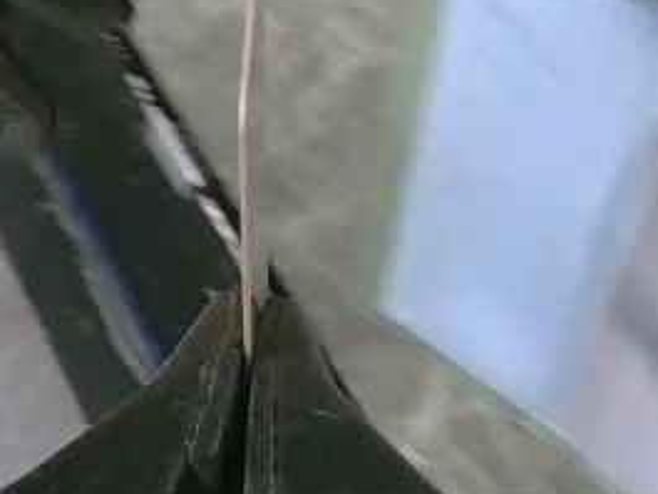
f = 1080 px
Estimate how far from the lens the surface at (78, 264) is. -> 389 mm
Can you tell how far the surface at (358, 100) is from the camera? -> 279 mm
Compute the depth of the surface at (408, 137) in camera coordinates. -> 267 mm
